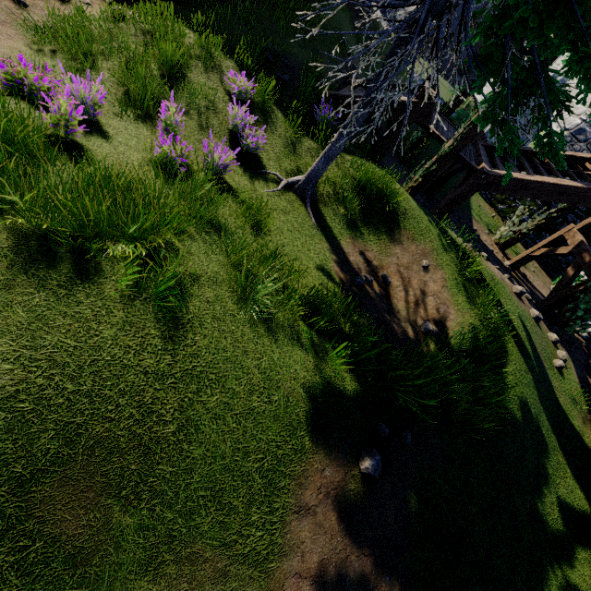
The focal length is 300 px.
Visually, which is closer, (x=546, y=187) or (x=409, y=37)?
(x=409, y=37)

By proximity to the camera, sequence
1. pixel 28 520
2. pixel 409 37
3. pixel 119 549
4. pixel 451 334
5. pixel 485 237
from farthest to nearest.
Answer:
pixel 485 237
pixel 451 334
pixel 409 37
pixel 119 549
pixel 28 520

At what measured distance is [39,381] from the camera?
2.49 m

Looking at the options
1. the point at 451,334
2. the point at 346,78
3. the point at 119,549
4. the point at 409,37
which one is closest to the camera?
the point at 119,549

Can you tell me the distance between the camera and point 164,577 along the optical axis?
2.64 meters

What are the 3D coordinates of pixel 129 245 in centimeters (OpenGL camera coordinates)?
(-188, 57, -336)

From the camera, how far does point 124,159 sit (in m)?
4.46

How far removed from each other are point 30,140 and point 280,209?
3734 millimetres

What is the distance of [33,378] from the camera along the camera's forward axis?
2480 millimetres

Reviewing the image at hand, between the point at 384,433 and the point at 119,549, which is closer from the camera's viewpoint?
the point at 119,549

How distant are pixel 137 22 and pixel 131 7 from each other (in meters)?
0.25

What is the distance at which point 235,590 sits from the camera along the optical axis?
286 cm

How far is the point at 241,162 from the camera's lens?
6.15 m

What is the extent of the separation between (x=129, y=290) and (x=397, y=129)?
8.47m

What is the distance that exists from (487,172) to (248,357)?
857 cm

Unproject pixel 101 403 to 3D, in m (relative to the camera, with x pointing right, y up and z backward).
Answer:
(-1.75, -0.97, -2.66)

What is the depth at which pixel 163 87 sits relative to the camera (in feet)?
19.7

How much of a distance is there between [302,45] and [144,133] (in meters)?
6.48

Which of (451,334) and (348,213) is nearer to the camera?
(451,334)

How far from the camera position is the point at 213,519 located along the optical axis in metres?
2.92

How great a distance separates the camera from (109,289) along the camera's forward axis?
3.01m

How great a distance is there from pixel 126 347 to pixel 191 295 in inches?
34.5

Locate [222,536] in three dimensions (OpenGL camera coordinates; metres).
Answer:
(-0.72, -2.38, -2.92)
